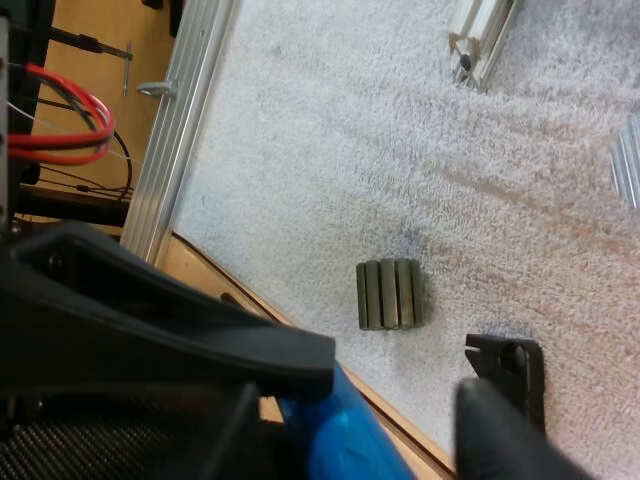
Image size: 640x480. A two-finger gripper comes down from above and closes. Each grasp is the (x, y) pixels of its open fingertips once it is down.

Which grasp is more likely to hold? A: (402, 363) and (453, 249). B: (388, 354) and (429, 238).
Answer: B

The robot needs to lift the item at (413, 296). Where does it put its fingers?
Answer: [[384, 256], [426, 343]]

